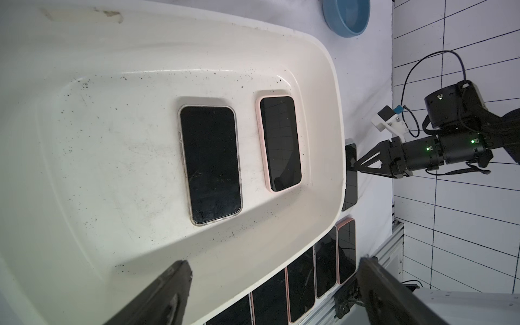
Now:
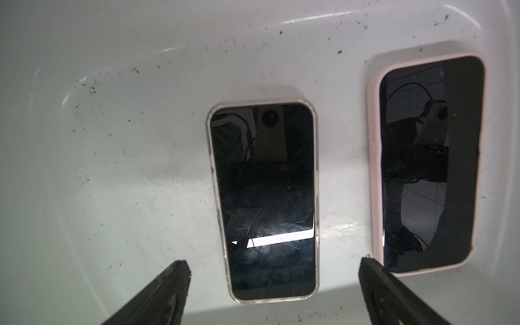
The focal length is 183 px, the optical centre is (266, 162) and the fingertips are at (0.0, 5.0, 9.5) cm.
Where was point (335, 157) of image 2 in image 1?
[244, 136]
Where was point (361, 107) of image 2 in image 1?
[253, 112]
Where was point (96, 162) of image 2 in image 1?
[81, 137]
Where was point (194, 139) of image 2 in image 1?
[164, 124]
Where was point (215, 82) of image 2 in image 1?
[181, 92]
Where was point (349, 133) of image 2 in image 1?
[250, 124]
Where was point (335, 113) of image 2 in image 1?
[243, 114]
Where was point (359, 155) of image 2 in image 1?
[254, 135]
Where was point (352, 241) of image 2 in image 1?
[256, 180]
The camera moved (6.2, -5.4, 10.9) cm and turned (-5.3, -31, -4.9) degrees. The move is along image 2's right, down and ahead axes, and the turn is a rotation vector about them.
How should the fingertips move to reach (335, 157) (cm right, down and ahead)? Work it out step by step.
Same point in image 1: (244, 136)
Lens distortion: small
Corrected for the turn = (244, 136) rotated by (5.3, 31, 4.9) degrees = (352, 117)
Shift in y = 117 − 157 = -40 px
Pixels from centre = 117 − 162 = -45 px
Depth = (focal length × move down − pixels from centre × move ahead) ÷ shift = (183 × (-5.4) − (-45) × 10.9) ÷ (-40) = (-988.2 − (-490.5)) ÷ (-40) = -497.7 ÷ (-40) = 12.4 cm
Right of the camera = (x − centre x) × depth ÷ focal length = (335 − 266) × 12.4 ÷ 183 = 4.7 cm
Down from the camera = (y − centre y) × depth ÷ focal length = (157 − 162) × 12.4 ÷ 183 = -0.3 cm
From the fingertips = (right, down, depth) − fingertips = (4.7, -0.3, 12.4) − (0.0, 5.0, 9.5) = (4.7, -5.3, 2.9) cm
Is that point where the fingertips would close? no
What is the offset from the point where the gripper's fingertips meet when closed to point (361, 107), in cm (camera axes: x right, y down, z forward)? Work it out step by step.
Same point in image 1: (253, 112)
Lens distortion: small, but non-square pixels can throw off triangulation
Depth ≈ 12.4 cm
Right of the camera ≈ 6.5 cm
Down from the camera ≈ -3.5 cm
From the fingertips = (right, down, depth) − fingertips = (6.5, -3.5, 12.4) − (0.0, 5.0, 9.5) = (6.5, -8.5, 2.9) cm
Is that point where the fingertips would close? no
